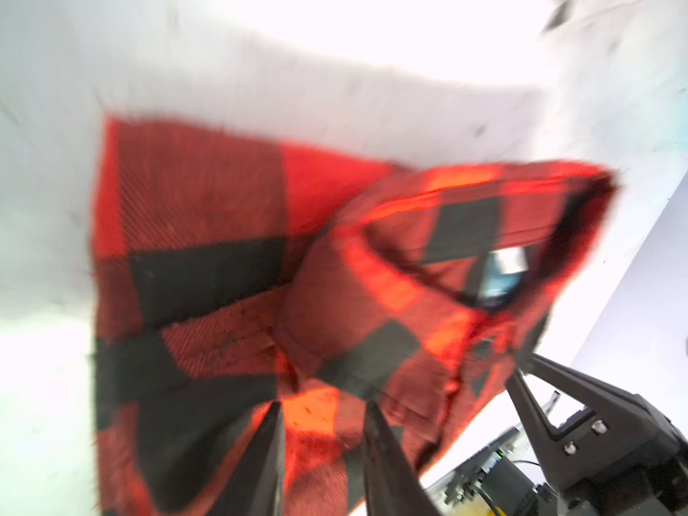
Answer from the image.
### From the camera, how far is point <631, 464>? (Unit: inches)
6.6 in

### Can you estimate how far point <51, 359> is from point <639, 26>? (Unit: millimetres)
360 mm

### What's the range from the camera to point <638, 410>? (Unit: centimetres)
17.7 cm

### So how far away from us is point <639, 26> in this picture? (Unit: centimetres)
20.5 cm

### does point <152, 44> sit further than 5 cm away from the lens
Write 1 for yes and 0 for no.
1

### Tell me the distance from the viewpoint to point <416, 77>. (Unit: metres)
0.116 m

